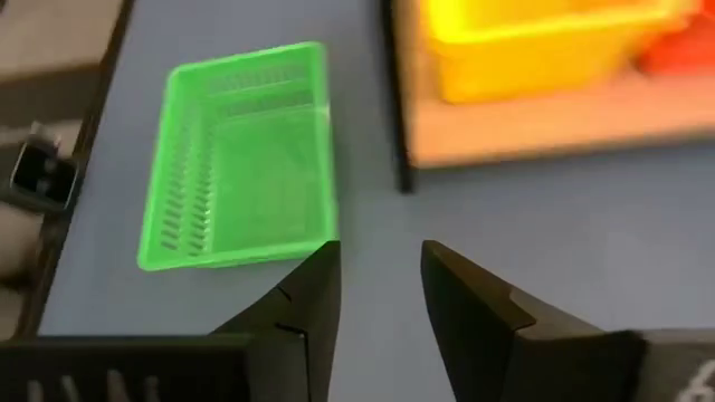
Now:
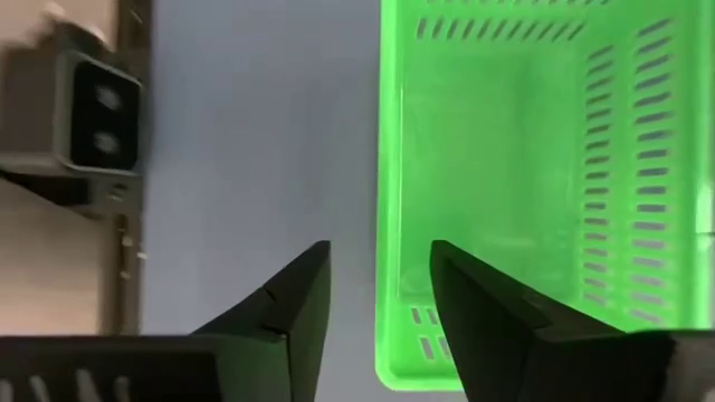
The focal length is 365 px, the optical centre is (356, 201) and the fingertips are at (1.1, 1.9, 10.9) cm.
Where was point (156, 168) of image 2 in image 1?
[84, 201]
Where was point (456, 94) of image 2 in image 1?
[242, 144]
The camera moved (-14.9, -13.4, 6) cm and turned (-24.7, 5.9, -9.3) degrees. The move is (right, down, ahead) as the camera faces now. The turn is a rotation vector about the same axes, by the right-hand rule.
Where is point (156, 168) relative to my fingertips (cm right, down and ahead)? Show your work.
Match in image 1: (84, 201)
Lens distortion: small
Without the rotation = (84, 201) rotated by (24.7, -5.9, 9.3) degrees = (-6, -37)
Disparity in y = -37 - 168 = -205 px
Pixels from centre = -37 - 201 = -238 px
Depth = (focal length * move down - pixels from centre * move ahead) / disparity = (365 * (-13.4) - (-238) * 6) / (-205) = (-4891 - (-1428)) / (-205) = -3463 / (-205) = 16.9 cm
Right of the camera = (x - centre x) * depth / focal length = (156 - 356) * 16.9 / 365 = -9.3 cm
Down from the camera = (y - centre y) * depth / focal length = (168 - 201) * 16.9 / 365 = -1.5 cm
Offset = (right, down, depth) - fingertips = (-9.3, -1.5, 16.9) - (1.1, 1.9, 10.9) = (-10.4, -3.4, 6.0) cm
Would closing now pinch that exact spot? no
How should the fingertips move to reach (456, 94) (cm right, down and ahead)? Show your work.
Match in image 1: (242, 144)
Lens distortion: small
Without the rotation = (242, 144) rotated by (24.7, -5.9, 9.3) degrees = (199, -76)
Disparity in x = 199 - 456 = -257 px
Pixels from centre = 199 - 356 = -157 px
Depth = (focal length * move right - pixels from centre * move ahead) / disparity = (365 * (-14.9) - (-157) * 6) / (-257) = (-5438.5 - (-942)) / (-257) = -4496.5 / (-257) = 17.5 cm
Right of the camera = (x - centre x) * depth / focal length = (456 - 356) * 17.5 / 365 = 4.8 cm
Down from the camera = (y - centre y) * depth / focal length = (94 - 201) * 17.5 / 365 = -5.1 cm
Offset = (right, down, depth) - fingertips = (4.8, -5.1, 17.5) - (1.1, 1.9, 10.9) = (3.7, -7.0, 6.6) cm
Would closing now pinch that exact spot? no
